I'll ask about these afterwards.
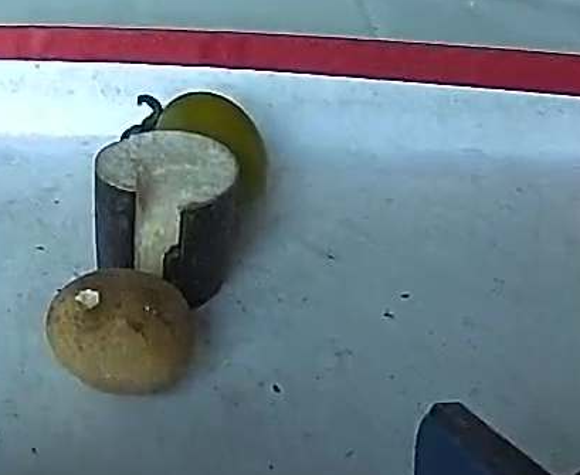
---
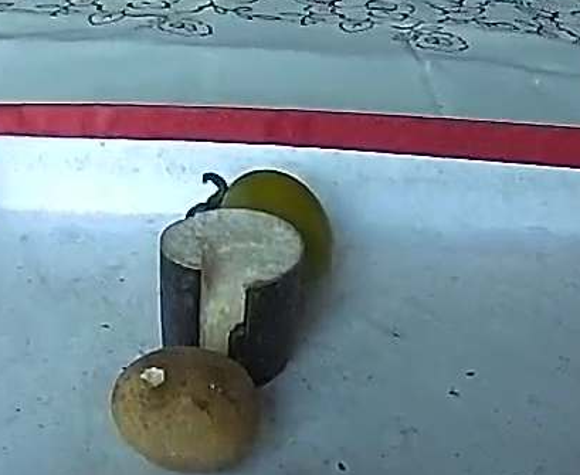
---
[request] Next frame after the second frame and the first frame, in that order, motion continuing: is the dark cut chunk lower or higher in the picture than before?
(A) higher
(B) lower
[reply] (A) higher
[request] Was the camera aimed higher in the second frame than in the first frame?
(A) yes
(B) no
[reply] (A) yes
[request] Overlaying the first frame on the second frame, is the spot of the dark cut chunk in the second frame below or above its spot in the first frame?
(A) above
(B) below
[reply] (B) below
